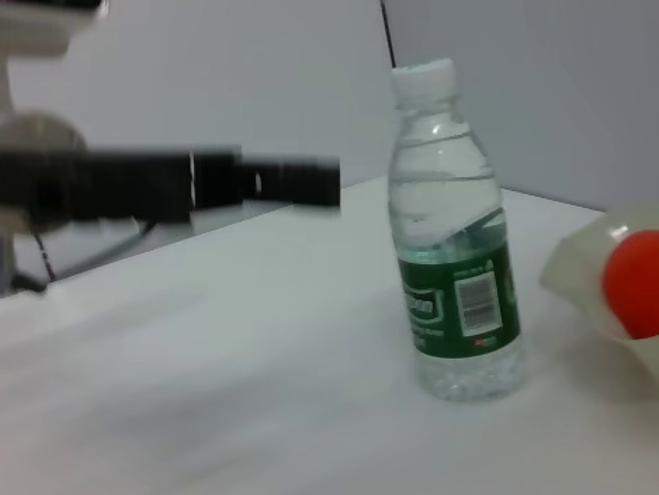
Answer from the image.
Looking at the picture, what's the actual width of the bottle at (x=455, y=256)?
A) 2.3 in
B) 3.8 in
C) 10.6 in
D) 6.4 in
A

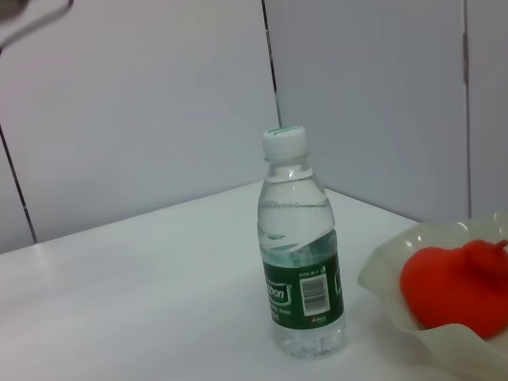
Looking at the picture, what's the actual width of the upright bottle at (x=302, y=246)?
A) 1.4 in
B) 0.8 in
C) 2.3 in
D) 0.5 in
C

